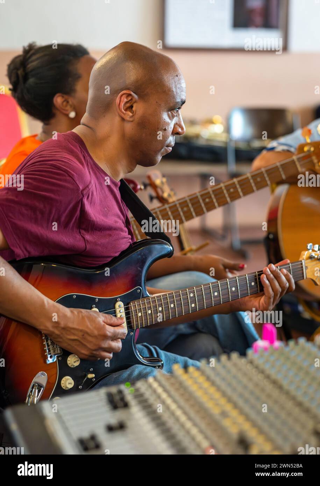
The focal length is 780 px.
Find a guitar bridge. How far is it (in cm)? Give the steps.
Pixel: (50, 349)
Endpoints: (42, 332), (53, 362)
Size in the image = √((53 - 42)² + (362 - 332)²) = 32 px
True size ≈ 7.0 cm
Distance = focal length · true size / size in the image = 780 · 7.0 / 32 = 170.6 cm
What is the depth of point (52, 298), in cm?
172.0
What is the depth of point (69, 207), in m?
1.698
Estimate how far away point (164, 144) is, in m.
1.856
